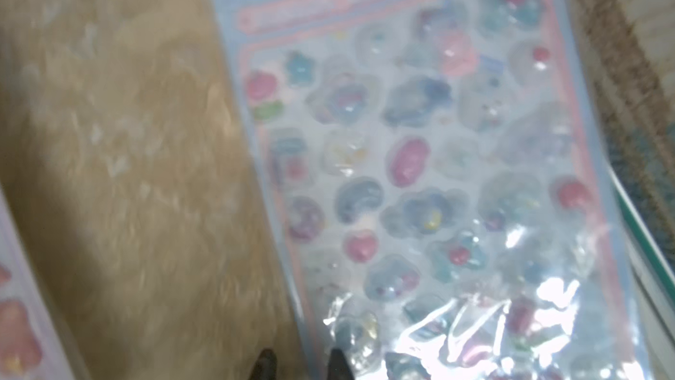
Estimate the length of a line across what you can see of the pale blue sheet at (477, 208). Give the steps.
True size ≈ 10.1 cm
Opposite edges: (279, 258), (608, 176)
Apparent size = √((608 - 279)² + (258 - 176)²) = 339 px
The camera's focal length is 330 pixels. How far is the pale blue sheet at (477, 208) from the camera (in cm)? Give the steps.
Distance from the camera = focal length · true size / apparent size = 330 · 10.1 / 339 = 9.8 cm
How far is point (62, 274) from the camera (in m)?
0.086
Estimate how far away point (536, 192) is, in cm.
9.6
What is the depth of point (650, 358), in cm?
10.3
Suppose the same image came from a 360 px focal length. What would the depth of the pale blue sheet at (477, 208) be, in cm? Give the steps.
Distance from the camera = focal length · true size / apparent size = 360 · 10.1 / 339 = 10.7 cm
